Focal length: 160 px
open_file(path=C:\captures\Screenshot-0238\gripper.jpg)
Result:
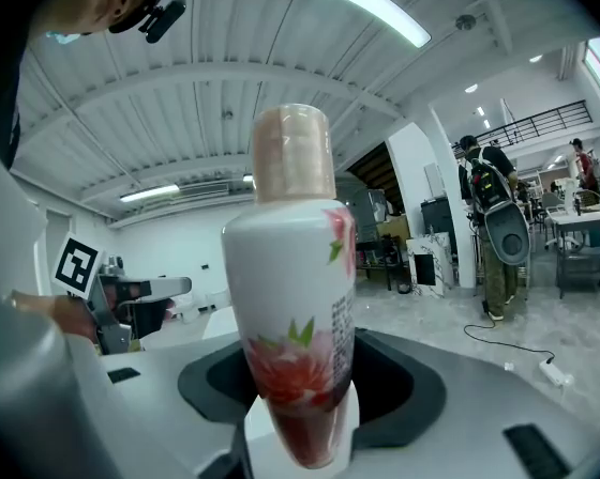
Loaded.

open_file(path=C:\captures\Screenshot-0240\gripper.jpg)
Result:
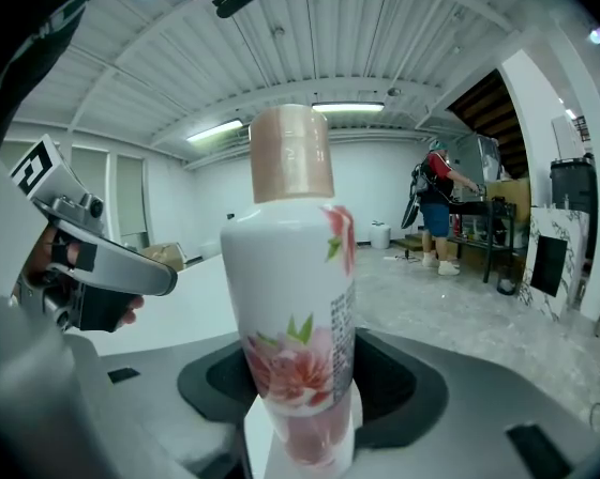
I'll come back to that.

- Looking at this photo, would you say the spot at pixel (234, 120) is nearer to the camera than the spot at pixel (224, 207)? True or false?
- true
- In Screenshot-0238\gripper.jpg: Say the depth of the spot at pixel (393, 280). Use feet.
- Around 8.9 feet.
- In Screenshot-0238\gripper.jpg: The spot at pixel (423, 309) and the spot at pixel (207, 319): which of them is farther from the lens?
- The spot at pixel (207, 319) is farther.
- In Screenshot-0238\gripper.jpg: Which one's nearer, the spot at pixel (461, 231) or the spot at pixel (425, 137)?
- The closer one is the spot at pixel (461, 231).
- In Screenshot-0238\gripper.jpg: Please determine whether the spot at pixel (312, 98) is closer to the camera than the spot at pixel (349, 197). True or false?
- true
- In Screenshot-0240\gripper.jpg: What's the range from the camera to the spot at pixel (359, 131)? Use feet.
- Roughly 9.5 feet from the viewpoint.
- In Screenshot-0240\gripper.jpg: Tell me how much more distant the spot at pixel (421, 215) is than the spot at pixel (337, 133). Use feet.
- Roughly 1.5 feet farther from the camera.
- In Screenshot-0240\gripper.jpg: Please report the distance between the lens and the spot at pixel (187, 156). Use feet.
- The depth is 11.5 feet.
